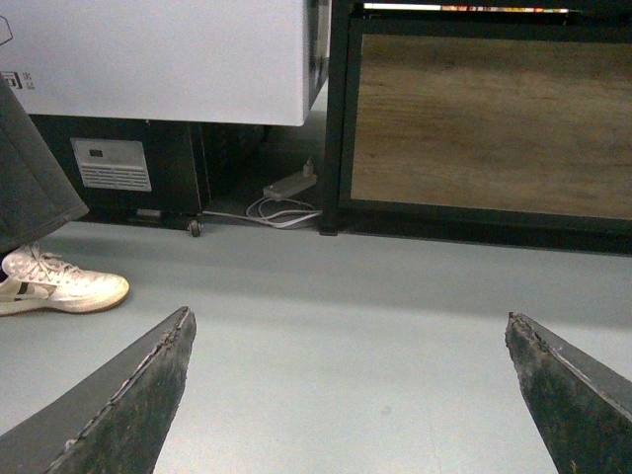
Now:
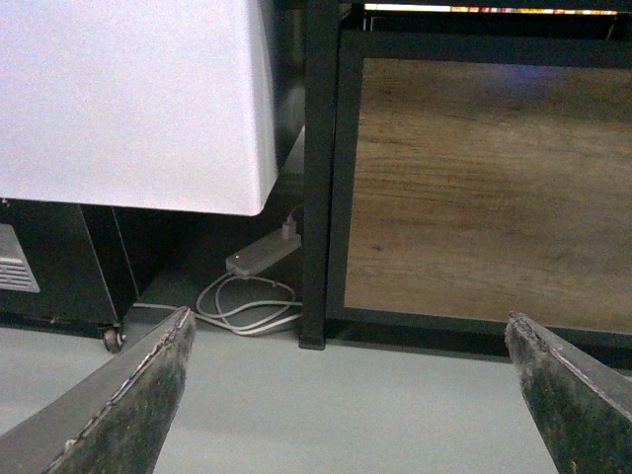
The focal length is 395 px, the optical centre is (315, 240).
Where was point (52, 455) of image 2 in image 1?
on the gripper
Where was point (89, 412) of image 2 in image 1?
on the gripper
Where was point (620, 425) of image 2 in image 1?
on the gripper
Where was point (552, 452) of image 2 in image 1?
on the gripper
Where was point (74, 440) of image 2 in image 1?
on the gripper
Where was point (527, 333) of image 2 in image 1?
on the gripper
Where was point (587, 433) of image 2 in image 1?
on the gripper
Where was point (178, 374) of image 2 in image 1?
on the gripper
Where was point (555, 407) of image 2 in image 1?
on the gripper
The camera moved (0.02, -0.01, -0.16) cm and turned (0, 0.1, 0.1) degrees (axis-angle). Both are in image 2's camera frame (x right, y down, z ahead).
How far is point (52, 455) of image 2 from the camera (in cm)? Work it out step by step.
Match in image 1: it moves with the camera, so can't triangulate
Estimated depth ≈ 5.7 cm
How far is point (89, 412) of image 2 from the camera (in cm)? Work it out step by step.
Match in image 1: it moves with the camera, so can't triangulate
Estimated depth ≈ 6.4 cm
